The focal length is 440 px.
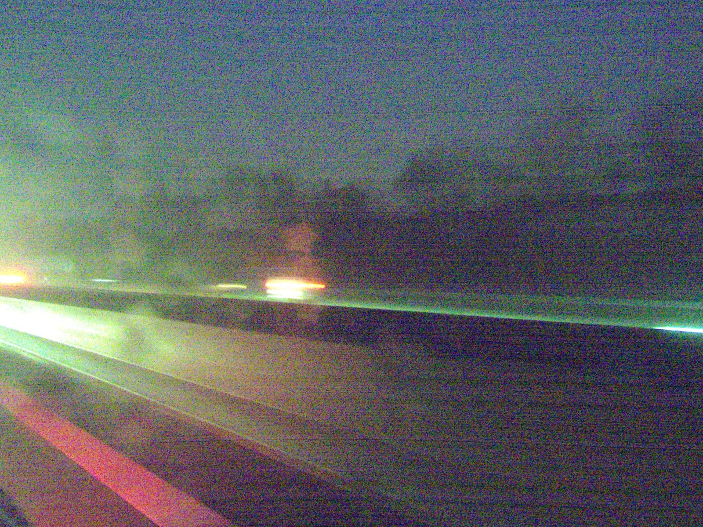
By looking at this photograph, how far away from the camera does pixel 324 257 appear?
47.2 meters

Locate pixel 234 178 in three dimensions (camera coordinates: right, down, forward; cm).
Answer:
(-1610, -1136, 5962)

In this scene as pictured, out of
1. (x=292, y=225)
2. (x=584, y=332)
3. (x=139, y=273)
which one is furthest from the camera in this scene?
(x=139, y=273)

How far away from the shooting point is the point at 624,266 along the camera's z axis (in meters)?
27.1

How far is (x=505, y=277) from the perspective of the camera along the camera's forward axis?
103 feet

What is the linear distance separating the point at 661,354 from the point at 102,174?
415 cm

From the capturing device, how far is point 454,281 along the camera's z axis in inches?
1352

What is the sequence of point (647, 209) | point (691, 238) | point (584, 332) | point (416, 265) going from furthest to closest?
point (416, 265) > point (647, 209) > point (691, 238) > point (584, 332)

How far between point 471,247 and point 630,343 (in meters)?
32.7

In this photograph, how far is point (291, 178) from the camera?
2265 inches

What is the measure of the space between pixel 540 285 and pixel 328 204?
29.3 m

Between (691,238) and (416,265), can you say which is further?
(416,265)

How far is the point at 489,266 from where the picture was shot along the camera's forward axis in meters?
33.6

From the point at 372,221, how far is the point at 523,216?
15.3m

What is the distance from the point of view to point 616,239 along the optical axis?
30.6 m

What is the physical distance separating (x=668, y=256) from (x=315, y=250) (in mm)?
32760

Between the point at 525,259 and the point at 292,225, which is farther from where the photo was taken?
the point at 292,225

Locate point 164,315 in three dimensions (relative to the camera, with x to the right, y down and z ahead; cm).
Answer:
(-375, 103, 864)

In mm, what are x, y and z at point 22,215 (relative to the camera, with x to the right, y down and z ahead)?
(-2965, -417, 3805)

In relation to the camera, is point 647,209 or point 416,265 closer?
point 647,209

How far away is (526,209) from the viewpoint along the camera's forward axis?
114ft

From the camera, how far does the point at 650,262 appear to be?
26.6 m

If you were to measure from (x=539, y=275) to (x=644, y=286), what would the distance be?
6.14 m
